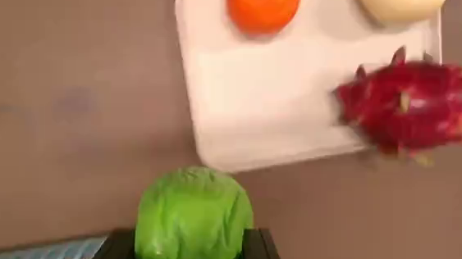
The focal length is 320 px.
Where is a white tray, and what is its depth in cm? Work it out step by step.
Pixel: (264, 111)
Edges: (185, 78), (440, 39)
Span in pixels = √((440 − 185)² + (78 − 39)²) = 258 px
True span ≈ 30.8 cm
Distance = focal length × true span ÷ span in pixels = 320 × 30.8 ÷ 258 = 38.2 cm
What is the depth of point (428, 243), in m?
0.417
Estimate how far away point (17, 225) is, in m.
0.362
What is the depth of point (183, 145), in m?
0.369
